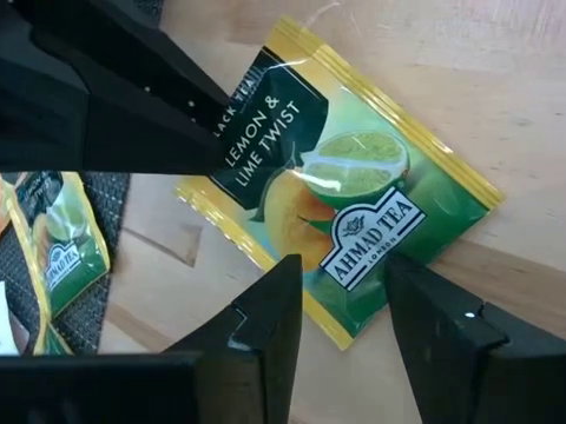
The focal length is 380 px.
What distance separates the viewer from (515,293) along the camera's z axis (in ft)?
0.30

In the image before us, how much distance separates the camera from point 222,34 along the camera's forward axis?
14.7 centimetres

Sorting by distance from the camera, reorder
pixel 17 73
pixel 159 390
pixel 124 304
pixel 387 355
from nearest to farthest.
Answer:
pixel 159 390 < pixel 17 73 < pixel 387 355 < pixel 124 304

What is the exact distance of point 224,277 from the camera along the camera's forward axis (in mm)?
145

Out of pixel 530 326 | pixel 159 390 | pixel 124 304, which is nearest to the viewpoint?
pixel 159 390

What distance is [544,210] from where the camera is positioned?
0.09m

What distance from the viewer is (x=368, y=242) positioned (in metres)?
0.10

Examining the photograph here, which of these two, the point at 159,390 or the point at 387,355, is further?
the point at 387,355

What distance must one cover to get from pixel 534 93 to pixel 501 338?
2.52 inches

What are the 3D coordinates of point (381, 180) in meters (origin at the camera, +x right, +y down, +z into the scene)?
(0.025, -0.008, 0.097)

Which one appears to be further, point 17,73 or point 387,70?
point 387,70

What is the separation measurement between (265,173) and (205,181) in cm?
1.9

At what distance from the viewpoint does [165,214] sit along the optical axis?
0.16m

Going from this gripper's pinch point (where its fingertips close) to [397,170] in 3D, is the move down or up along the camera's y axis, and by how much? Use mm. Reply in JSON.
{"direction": "up", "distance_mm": 29}

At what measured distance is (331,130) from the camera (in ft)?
0.33

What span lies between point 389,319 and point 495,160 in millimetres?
53

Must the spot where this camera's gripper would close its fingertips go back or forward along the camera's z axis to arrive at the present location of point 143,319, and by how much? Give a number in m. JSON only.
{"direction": "forward", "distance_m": 0.062}

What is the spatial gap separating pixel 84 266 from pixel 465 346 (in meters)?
0.18

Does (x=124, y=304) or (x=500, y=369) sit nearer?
(x=500, y=369)

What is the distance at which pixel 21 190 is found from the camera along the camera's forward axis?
0.22 meters

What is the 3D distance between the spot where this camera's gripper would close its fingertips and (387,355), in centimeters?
2.6

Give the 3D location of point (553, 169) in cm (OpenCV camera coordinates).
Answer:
(6.5, -1.0, 8.7)

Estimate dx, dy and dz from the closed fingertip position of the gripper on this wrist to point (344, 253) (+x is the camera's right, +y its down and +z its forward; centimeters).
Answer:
(-0.3, -0.7, -0.3)

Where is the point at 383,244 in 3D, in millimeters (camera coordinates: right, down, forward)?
(27, 9, 100)

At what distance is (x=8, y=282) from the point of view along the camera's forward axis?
0.24 metres

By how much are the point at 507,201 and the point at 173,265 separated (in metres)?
0.12
